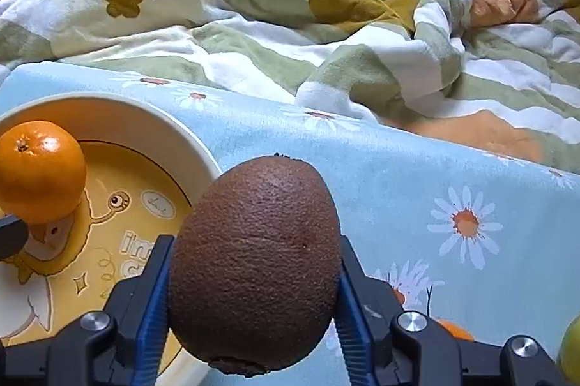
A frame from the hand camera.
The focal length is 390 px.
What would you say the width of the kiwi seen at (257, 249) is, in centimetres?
Probably around 4.4 centimetres.
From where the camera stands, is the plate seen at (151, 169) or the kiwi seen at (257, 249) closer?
The kiwi.
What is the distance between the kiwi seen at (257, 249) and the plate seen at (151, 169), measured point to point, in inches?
About 5.8 inches, straight-line.
